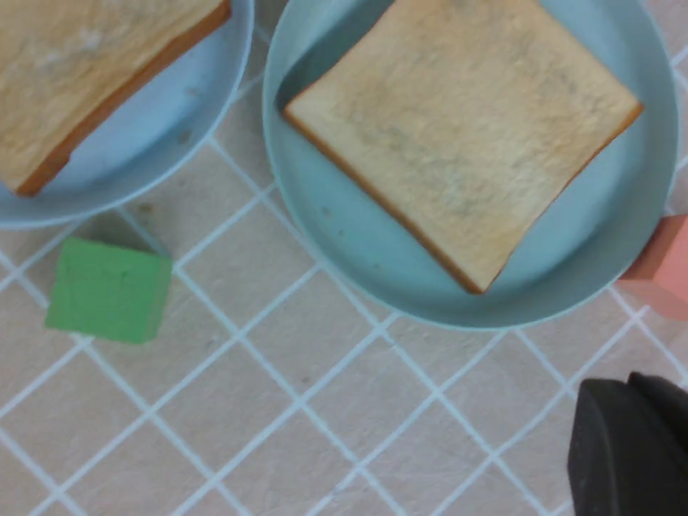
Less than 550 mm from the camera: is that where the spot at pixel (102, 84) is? yes
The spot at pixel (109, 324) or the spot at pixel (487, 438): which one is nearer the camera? the spot at pixel (109, 324)
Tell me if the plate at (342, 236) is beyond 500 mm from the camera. no
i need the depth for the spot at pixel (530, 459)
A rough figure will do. 294 mm
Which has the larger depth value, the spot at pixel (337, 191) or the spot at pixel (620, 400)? the spot at pixel (337, 191)
